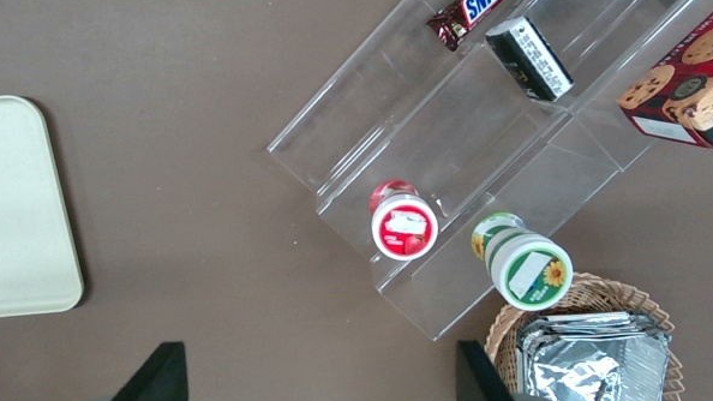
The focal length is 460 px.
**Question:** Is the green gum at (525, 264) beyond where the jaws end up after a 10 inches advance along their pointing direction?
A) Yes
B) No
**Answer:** B

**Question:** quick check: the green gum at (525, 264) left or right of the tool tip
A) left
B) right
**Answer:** B

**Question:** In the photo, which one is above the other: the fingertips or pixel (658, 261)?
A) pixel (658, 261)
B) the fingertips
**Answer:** A

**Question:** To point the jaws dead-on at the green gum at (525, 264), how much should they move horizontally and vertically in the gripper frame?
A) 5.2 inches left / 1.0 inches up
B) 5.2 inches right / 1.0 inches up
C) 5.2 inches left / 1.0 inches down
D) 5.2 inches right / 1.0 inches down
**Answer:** D

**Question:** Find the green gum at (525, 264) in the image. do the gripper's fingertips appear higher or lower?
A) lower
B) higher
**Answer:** A

